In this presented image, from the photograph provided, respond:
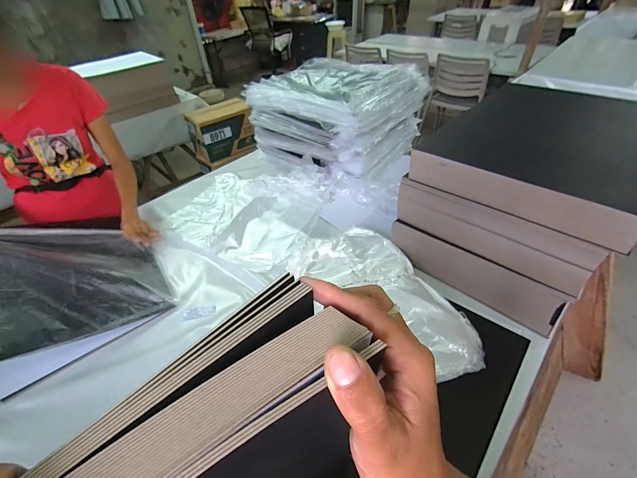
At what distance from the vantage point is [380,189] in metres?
1.023

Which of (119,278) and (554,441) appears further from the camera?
(554,441)

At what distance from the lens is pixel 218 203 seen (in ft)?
3.602

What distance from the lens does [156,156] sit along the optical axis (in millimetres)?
2352

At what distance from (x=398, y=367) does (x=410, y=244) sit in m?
0.661

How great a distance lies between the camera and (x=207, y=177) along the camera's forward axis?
4.089 ft

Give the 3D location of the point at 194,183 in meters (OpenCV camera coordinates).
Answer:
(-0.505, -0.225, 1.211)

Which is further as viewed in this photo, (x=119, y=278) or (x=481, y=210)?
(x=119, y=278)

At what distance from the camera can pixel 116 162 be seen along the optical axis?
1.011 metres

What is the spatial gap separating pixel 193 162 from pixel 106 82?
794 mm

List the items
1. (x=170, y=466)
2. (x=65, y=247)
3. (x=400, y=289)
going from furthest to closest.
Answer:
(x=65, y=247) > (x=400, y=289) > (x=170, y=466)

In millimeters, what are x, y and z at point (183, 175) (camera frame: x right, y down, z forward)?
(-1156, -541, 2550)

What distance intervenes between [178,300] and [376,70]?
1.091 metres

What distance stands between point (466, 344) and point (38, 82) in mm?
1217

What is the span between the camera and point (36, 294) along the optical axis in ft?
2.290

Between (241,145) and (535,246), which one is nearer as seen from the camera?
(535,246)

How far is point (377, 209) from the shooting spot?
0.999 metres

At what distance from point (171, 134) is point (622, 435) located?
2.890m

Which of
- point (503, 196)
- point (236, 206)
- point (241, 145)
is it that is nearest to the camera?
point (503, 196)

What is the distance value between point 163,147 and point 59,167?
1.456 m

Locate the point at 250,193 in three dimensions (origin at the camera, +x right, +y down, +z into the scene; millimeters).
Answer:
(-257, -171, 1123)

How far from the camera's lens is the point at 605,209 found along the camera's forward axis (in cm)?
46.8

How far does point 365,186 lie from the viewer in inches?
40.77
